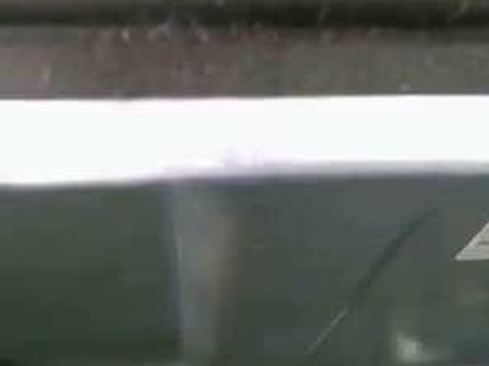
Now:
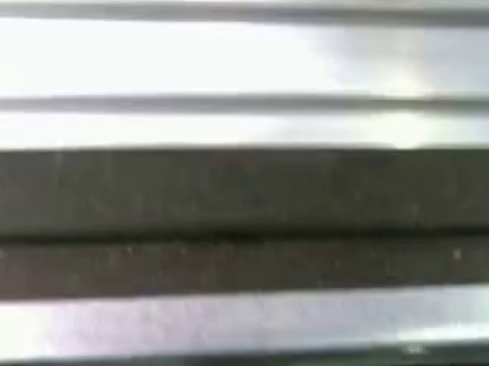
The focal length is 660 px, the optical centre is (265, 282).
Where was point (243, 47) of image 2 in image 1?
hidden
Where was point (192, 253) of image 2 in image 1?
[218, 40]
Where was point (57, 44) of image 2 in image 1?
hidden
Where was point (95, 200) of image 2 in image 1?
out of view
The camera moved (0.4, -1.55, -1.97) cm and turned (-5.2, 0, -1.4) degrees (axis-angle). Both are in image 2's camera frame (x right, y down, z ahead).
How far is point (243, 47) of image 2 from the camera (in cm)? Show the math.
In image 1: hidden, so can't triangulate
Estimated depth ≈ 25.4 cm
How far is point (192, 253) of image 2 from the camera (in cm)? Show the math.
In image 1: (218, 40)
Lens distortion: small
Corrected for the turn = (218, 40) rotated by (5.2, 0, 1.4) degrees = (223, -32)
Shift in y = -32 − 253 = -285 px
Pixels from centre = -32 − 282 = -314 px
Depth = (focal length × move down − pixels from centre × move ahead) ÷ shift = (660 × (-1.55) − (-314) × (-1.97)) ÷ (-285) = (-1023 − 618.58) ÷ (-285) = -1641.58 ÷ (-285) = 5.8 cm
